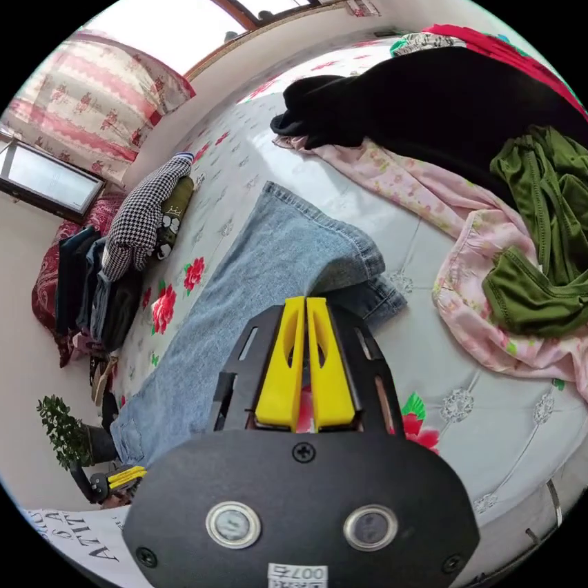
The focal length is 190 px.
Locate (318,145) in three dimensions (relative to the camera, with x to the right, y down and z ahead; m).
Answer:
(0.041, -0.255, 0.278)

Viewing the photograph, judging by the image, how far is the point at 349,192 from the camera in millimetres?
238

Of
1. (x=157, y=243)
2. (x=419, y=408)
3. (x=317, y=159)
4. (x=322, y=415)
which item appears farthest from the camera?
(x=157, y=243)

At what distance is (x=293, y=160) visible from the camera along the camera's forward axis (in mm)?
321

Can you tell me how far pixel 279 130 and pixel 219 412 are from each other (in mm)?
479

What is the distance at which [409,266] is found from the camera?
0.18 metres

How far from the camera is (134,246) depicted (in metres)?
0.40

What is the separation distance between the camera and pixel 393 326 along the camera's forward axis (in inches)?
6.78

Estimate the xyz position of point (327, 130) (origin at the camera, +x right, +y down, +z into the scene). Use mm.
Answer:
(53, -268, 253)

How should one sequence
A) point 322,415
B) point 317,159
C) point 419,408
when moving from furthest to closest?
point 317,159 > point 419,408 > point 322,415

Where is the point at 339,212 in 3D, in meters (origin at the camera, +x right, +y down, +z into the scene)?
(0.058, -0.106, 0.238)

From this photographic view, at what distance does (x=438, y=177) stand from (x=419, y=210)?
5.0 cm

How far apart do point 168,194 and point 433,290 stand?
62.5 centimetres

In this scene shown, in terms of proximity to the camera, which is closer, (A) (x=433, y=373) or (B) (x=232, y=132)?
(A) (x=433, y=373)

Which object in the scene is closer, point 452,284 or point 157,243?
point 452,284

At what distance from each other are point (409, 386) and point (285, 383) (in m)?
0.14

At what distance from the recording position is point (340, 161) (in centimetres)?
25.0

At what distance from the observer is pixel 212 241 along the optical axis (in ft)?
1.23

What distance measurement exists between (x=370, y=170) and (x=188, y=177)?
556 millimetres

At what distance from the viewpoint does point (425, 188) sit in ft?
0.58

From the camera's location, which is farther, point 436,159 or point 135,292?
point 135,292

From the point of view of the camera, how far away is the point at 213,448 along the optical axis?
4.3cm

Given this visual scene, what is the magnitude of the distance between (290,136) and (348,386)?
17.03 inches
